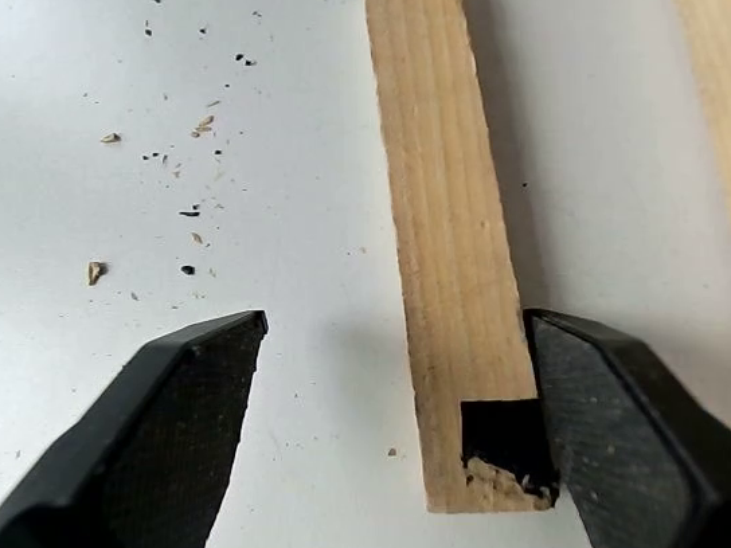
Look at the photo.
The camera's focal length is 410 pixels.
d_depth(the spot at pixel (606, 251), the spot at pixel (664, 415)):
5.1cm
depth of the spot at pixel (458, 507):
8.6cm
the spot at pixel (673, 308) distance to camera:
9.9cm
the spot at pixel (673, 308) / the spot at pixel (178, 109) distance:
16.1cm
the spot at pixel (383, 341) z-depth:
11.0cm
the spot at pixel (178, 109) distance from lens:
14.4cm
